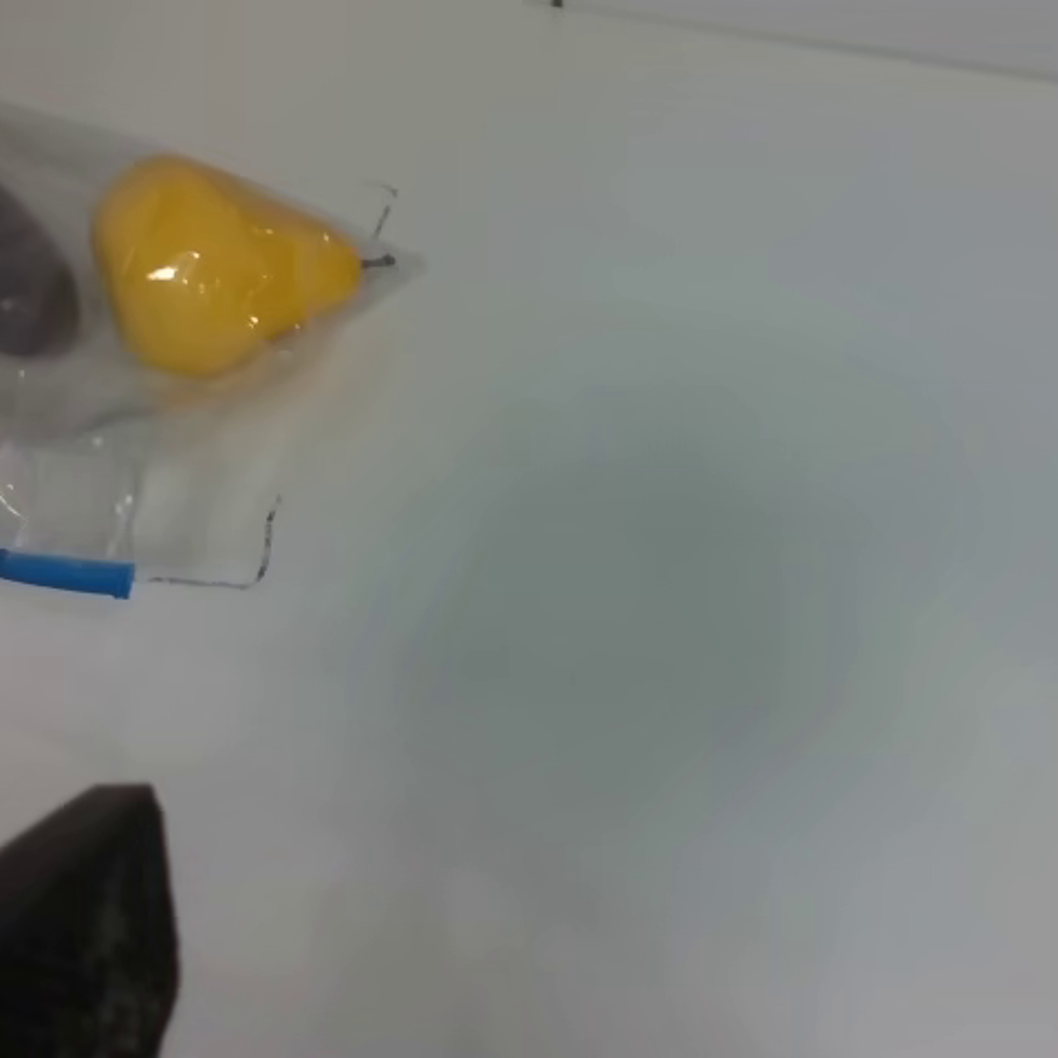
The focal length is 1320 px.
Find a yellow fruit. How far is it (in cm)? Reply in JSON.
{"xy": [214, 270], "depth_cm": 48.6}
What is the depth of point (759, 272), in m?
0.57
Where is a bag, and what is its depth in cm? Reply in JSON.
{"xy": [122, 292], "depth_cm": 48.5}
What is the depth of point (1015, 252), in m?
0.59
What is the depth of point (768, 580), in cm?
45.9
